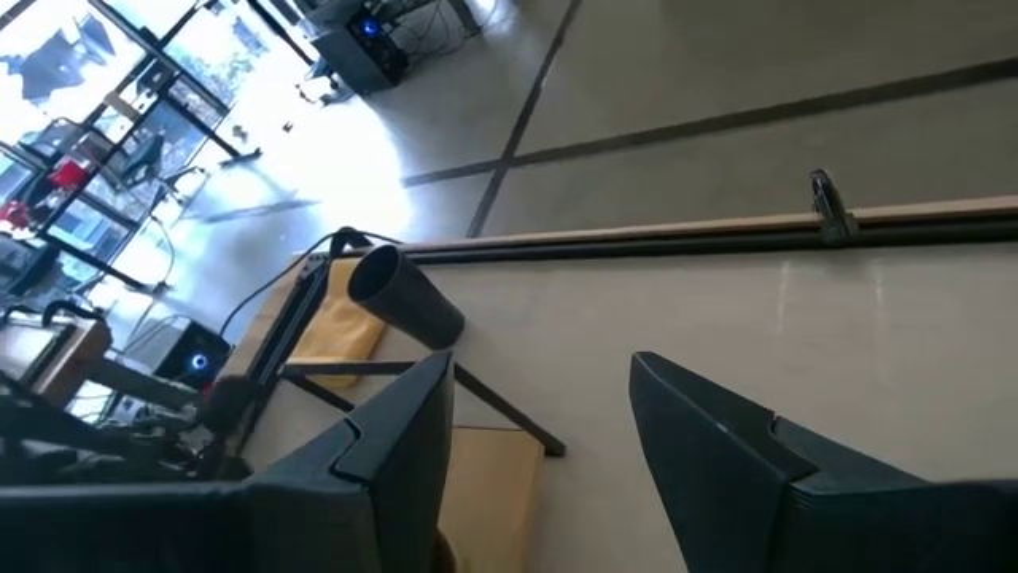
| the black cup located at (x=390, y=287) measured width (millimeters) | 65 |
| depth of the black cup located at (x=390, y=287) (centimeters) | 54 |
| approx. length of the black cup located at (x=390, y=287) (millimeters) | 146 |
